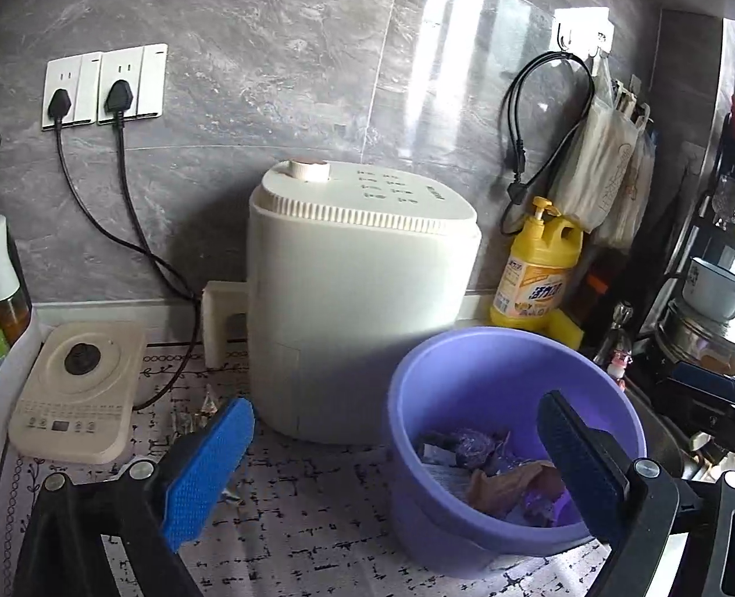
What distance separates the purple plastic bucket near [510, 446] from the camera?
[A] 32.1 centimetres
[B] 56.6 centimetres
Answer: [A]
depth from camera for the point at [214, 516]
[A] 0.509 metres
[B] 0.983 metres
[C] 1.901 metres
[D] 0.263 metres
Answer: [D]
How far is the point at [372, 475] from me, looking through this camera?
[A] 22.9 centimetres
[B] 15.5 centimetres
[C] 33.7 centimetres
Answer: [C]
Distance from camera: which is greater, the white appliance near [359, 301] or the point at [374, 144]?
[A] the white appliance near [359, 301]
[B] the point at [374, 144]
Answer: [B]
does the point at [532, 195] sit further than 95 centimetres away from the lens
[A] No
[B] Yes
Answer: [A]
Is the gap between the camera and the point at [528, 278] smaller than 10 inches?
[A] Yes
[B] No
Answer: [B]
